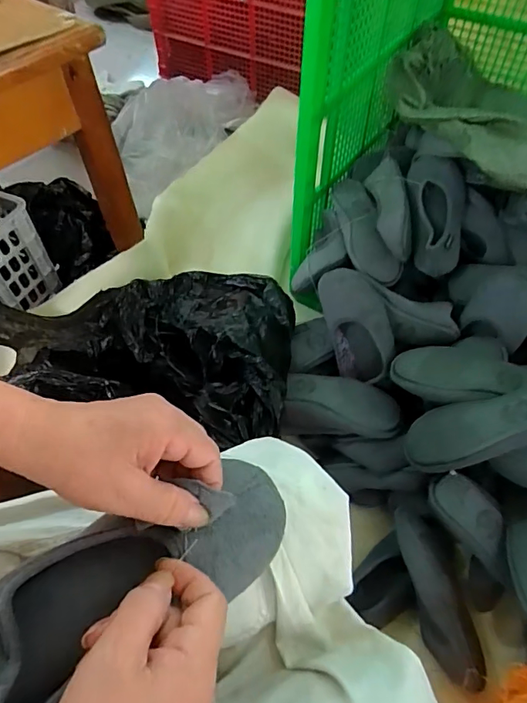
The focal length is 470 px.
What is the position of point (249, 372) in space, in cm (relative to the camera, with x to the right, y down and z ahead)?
(-2.0, 3.1, 69.1)

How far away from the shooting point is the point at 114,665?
0.732ft

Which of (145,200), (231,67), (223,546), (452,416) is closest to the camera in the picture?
(223,546)

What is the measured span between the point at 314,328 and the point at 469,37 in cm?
72.3

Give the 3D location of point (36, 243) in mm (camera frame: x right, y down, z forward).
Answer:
(-438, -208, 907)

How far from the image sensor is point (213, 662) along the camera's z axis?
0.245 m

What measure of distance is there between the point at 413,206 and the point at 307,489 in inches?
25.24

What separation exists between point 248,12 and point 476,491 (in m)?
1.368

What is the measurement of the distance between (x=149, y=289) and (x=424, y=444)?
1.634ft

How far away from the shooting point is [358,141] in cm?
94.7

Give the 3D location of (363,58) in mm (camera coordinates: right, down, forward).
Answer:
(172, -504, 809)

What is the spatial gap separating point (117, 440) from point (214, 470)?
0.068 m

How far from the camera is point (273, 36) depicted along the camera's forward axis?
133.2 cm

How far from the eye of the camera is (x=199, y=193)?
121.0cm

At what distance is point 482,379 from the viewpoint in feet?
2.238

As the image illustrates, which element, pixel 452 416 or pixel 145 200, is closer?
pixel 452 416

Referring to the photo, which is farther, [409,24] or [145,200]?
[145,200]

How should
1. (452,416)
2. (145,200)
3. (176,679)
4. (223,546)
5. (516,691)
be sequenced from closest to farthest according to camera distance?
(176,679) → (223,546) → (516,691) → (452,416) → (145,200)

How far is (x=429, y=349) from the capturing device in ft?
2.434

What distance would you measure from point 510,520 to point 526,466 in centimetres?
8.3

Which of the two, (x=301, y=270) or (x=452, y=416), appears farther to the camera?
(x=301, y=270)

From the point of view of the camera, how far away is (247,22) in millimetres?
1337

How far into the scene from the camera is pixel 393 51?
2.877 ft
